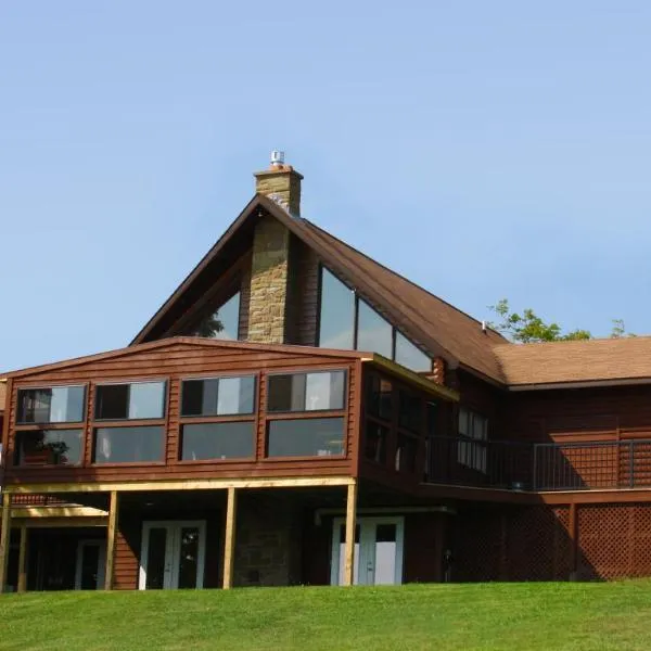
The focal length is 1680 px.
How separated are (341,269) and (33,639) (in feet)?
37.3

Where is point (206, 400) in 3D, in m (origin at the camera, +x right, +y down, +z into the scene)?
(-2.26, 1.43, 31.86)

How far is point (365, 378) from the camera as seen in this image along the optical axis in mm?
30531

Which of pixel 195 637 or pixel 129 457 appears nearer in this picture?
pixel 195 637

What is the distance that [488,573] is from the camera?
110ft

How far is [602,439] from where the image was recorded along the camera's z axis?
3438 cm

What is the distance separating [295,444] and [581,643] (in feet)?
32.6

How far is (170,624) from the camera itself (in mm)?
25875

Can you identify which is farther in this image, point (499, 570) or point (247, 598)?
point (499, 570)

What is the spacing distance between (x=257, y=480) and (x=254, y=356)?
91.5 inches

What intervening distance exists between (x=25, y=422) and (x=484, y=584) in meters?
10.4

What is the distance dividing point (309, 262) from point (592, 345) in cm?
683

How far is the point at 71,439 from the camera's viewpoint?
33.0 meters

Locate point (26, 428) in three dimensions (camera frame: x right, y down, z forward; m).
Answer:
(-5.92, 2.03, 33.22)

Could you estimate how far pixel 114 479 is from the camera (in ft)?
106

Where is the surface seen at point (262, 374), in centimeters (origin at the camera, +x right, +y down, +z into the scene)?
(-118, 92, 3130)

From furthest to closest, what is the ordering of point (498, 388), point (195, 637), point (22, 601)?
1. point (498, 388)
2. point (22, 601)
3. point (195, 637)

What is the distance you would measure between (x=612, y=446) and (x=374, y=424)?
5.71 metres

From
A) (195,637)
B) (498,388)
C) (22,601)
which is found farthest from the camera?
(498,388)

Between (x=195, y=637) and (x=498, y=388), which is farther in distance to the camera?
(x=498, y=388)

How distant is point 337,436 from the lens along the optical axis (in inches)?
1201

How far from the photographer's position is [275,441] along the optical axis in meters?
31.0

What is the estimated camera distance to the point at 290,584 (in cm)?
3338
